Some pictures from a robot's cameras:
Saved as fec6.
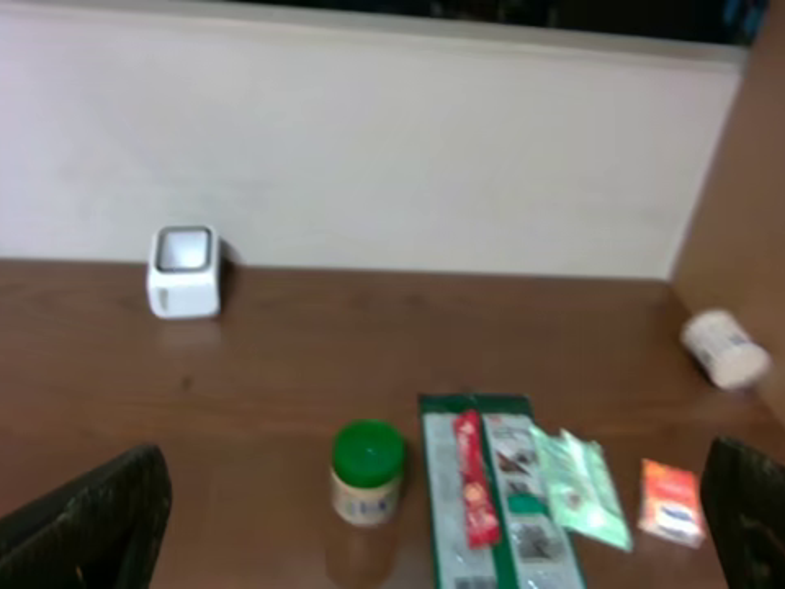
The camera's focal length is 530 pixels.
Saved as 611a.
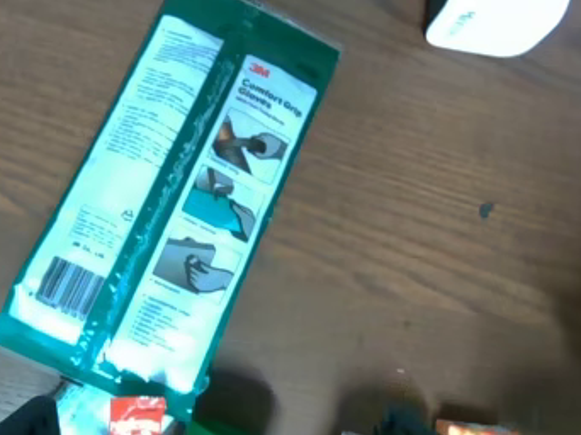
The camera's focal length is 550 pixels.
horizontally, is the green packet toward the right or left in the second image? left
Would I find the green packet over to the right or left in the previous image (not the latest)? right
